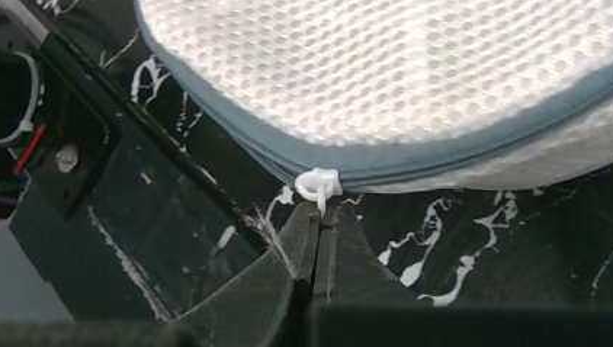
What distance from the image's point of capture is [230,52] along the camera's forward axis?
0.535ft

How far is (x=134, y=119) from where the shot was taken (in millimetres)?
406

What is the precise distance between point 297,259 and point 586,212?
16.7 cm

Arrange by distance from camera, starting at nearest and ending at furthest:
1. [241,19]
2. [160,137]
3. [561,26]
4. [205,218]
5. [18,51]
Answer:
[561,26] < [241,19] < [205,218] < [160,137] < [18,51]

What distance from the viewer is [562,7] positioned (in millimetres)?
133

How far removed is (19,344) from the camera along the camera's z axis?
0.114 ft

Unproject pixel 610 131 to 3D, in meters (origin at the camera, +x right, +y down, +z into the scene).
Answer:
(0.070, -0.010, 0.138)

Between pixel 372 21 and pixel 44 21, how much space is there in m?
0.392

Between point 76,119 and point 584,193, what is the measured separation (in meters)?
0.324

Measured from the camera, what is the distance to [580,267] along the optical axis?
0.232 m

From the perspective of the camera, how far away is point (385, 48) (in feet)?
0.491

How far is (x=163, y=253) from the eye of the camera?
368 millimetres

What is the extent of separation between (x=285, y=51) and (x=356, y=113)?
2.8cm

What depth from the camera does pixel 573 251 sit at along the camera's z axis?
0.235 metres

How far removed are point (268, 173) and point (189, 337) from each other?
11.36 inches

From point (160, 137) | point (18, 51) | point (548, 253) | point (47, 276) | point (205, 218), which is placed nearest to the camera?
point (548, 253)

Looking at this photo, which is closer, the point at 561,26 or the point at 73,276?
the point at 561,26

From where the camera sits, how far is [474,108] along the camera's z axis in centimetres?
13.5

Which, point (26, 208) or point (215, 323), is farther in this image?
point (26, 208)

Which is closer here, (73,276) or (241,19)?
(241,19)

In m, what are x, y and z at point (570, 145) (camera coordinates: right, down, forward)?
(0.060, -0.006, 0.138)

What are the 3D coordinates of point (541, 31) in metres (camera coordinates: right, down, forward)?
(0.052, -0.031, 0.134)

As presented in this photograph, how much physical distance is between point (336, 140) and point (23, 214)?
0.367 metres
